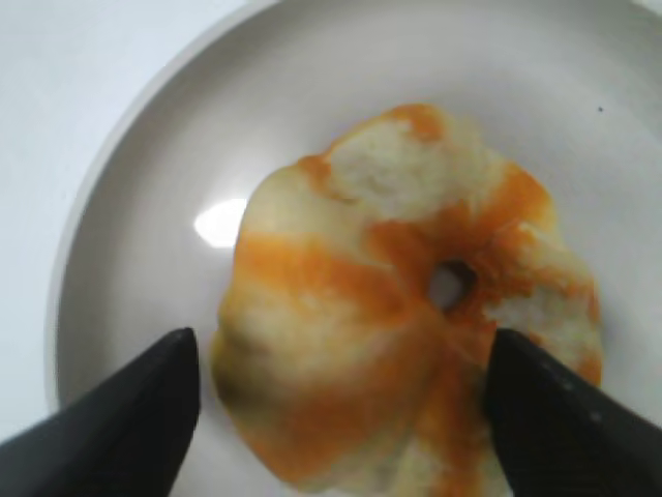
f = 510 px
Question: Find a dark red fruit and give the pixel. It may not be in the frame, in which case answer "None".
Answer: None

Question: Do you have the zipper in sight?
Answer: No

